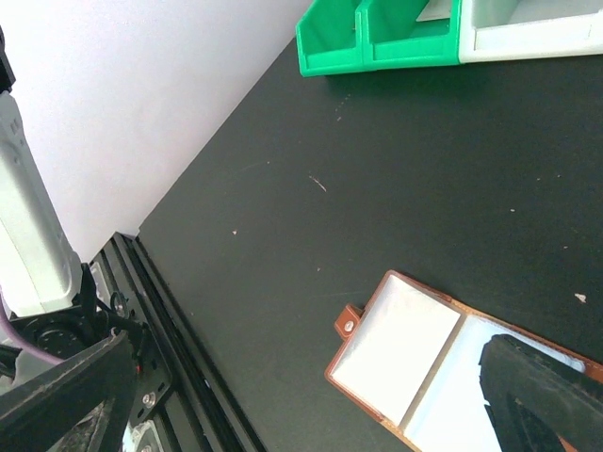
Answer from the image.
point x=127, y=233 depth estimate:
0.719 meters
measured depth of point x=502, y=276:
0.265 meters
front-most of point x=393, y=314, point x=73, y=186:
Point x=393, y=314
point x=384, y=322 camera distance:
0.288 meters
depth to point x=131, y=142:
0.662 meters
